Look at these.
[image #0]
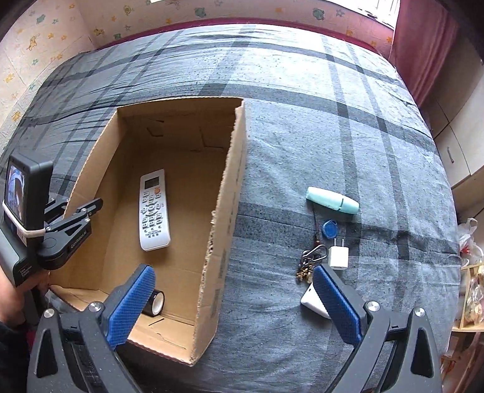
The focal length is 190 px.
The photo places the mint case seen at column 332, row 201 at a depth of 267 mm.
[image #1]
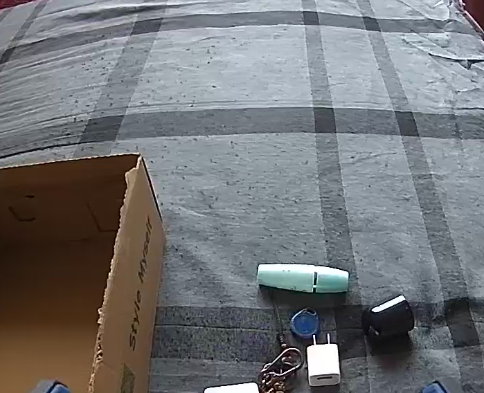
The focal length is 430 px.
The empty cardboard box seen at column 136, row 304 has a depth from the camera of 332 mm.
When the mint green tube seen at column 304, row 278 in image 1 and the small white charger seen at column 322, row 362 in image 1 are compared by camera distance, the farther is the mint green tube.
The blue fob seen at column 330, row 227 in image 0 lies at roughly 267 mm from the camera.
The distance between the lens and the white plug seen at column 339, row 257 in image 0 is 233 mm.
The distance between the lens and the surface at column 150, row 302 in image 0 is 198 mm.
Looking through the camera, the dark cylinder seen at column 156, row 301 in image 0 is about 206 mm away.
